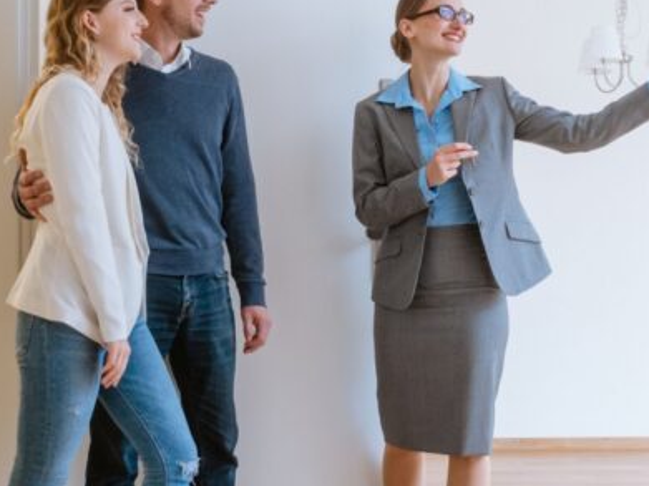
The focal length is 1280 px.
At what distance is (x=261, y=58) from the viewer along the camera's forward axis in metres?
2.90

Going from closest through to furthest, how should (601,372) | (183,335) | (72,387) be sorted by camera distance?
1. (72,387)
2. (183,335)
3. (601,372)

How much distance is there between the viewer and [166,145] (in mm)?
2662

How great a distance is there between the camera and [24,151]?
2.47 m

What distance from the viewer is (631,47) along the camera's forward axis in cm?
613

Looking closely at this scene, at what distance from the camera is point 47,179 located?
2.29m

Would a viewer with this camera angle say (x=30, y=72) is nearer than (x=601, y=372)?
Yes

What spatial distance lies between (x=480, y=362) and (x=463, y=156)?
1.47 ft

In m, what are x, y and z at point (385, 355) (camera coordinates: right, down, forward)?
(0.14, 0.25, 2.80)

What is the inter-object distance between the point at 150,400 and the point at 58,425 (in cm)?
19

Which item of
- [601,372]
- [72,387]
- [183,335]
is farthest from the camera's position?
[601,372]

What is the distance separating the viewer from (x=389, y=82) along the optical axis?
2.95m

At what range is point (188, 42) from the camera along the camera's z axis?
2.90 meters

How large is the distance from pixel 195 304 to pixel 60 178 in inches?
21.9

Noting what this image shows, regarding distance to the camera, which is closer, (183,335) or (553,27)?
(183,335)

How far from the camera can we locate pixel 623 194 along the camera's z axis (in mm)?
6045

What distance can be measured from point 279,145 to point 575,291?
11.1ft

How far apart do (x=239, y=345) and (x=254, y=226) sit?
0.31 meters

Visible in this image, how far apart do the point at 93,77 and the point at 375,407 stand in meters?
1.04

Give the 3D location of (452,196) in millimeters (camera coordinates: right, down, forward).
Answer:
(279, -101, 2771)

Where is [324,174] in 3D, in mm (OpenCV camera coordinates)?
(1, -156, 2934)

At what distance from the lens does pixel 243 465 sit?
287cm
